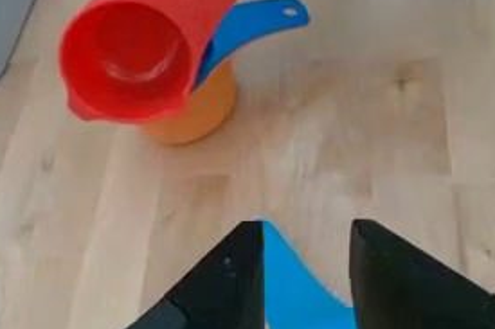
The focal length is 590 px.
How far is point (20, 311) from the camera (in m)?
0.376
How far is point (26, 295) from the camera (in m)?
0.381
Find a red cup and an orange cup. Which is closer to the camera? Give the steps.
Red cup: pixel (135, 36), depth ~ 33.0 cm
Orange cup: pixel (184, 126), depth ~ 39.1 cm
Compare the depths: 33.0 < 39.1
Closer to the camera: red cup
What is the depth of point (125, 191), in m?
0.402
